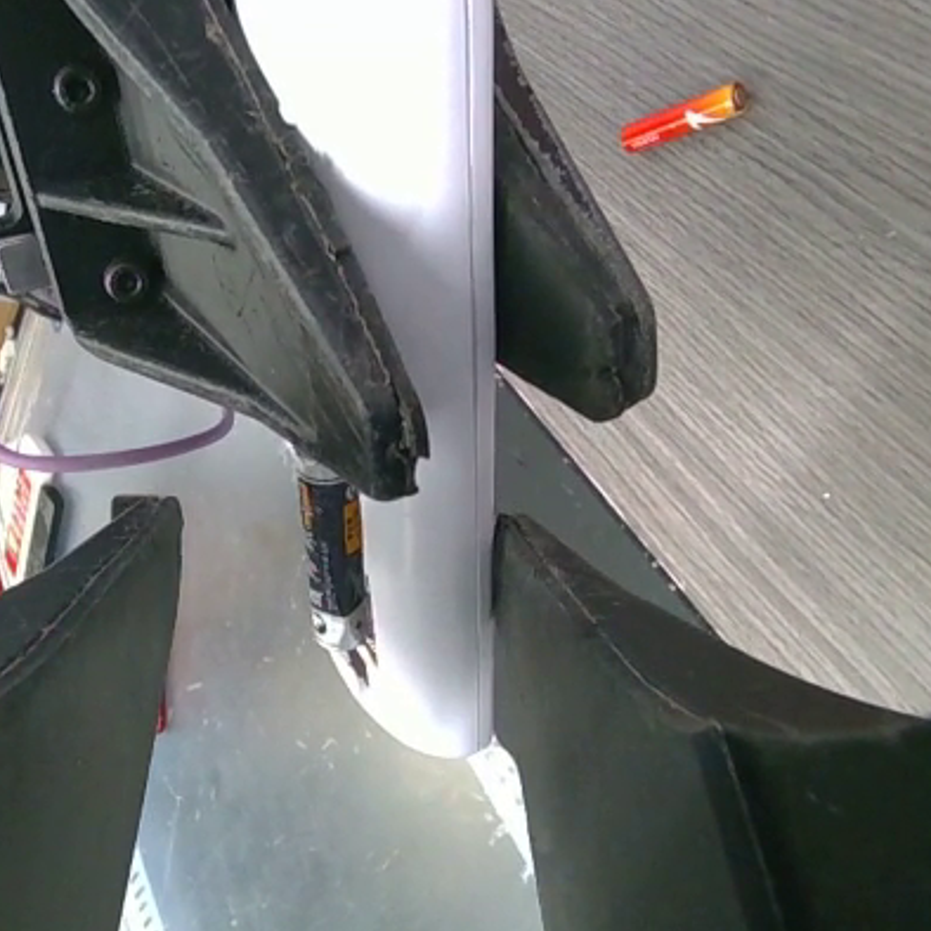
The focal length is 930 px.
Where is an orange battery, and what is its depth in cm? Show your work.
Location: (717, 105)
Edges: (621, 143), (745, 95)
Apparent size = √((745 - 621)² + (143 - 95)²) = 133 px
Real size ≈ 4.3 cm
Distance = focal length × real size / apparent size = 930 × 4.3 / 133 = 30.1 cm
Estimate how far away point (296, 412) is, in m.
0.107
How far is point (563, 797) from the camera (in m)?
0.098
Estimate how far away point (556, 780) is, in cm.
10.0
